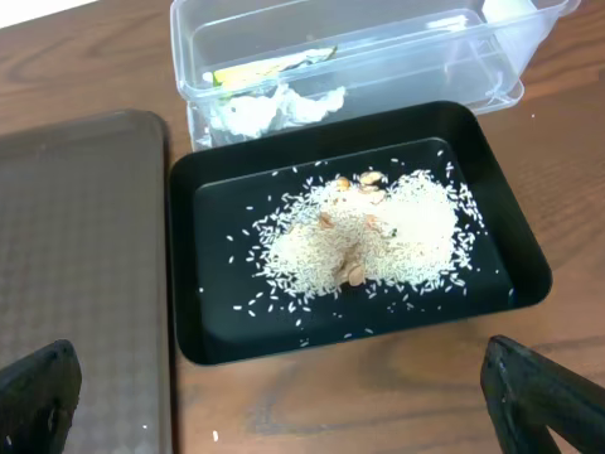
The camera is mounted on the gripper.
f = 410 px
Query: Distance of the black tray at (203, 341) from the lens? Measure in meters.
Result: 0.327 m
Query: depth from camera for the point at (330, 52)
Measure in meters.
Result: 0.399 m
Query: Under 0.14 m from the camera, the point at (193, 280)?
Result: No
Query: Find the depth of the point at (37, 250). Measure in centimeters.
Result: 37.1 cm
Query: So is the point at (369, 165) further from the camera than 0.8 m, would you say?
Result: No
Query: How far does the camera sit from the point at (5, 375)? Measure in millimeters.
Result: 71 mm
